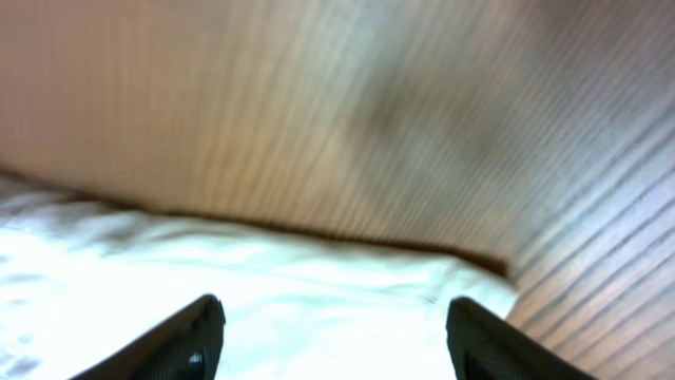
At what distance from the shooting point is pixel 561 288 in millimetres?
156

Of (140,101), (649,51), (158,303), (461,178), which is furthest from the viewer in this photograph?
(158,303)

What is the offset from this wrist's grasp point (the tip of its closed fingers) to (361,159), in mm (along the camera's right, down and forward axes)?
(12, -48, 62)

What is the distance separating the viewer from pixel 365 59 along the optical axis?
13.6 centimetres

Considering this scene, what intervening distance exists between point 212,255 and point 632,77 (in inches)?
8.58

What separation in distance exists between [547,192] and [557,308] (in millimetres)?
63

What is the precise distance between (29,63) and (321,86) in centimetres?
17.4

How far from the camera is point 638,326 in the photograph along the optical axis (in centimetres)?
15.3

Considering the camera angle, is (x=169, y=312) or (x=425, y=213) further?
(x=169, y=312)

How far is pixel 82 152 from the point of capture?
0.21 m

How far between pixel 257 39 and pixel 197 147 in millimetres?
68

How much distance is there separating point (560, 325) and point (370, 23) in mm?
165

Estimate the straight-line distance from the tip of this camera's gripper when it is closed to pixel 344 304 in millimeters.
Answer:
113

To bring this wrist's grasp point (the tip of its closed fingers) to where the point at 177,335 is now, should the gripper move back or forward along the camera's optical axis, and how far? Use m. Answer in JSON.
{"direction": "back", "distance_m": 0.025}

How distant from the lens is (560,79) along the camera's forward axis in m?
0.12

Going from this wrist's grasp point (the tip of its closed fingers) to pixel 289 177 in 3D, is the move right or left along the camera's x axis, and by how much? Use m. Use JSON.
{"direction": "left", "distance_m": 0.022}

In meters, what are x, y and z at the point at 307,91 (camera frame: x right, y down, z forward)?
(-0.012, -0.042, 0.149)

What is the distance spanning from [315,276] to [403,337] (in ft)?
0.21

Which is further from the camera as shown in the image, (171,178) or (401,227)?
(171,178)

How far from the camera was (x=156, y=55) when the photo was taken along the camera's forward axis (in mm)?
164

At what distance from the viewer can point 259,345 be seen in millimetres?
246

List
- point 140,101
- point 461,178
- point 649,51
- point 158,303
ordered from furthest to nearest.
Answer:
point 158,303 > point 140,101 > point 461,178 > point 649,51

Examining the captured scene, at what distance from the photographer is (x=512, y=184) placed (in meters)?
0.14

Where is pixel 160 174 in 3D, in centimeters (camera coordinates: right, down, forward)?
(-10.1, -0.8, 19.9)

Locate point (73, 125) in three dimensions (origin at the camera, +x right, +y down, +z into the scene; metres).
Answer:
(-0.156, -0.038, 0.202)

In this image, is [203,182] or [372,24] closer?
[372,24]

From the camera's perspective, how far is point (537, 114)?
127mm
